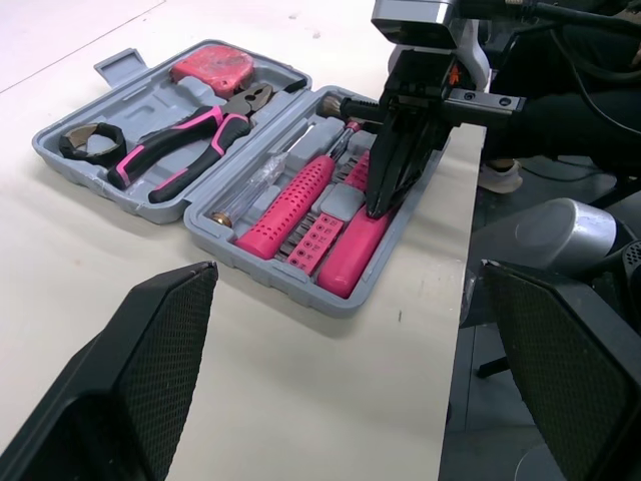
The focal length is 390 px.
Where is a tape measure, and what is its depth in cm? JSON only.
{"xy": [215, 70], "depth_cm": 33.9}
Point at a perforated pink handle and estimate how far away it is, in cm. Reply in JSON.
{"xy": [285, 205], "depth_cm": 25.1}
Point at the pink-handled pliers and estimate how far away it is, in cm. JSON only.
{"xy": [208, 158], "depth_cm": 27.1}
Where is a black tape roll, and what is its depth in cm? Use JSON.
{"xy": [89, 142], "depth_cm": 27.5}
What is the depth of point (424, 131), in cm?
23.7
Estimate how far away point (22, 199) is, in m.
0.249
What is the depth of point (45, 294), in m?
0.210
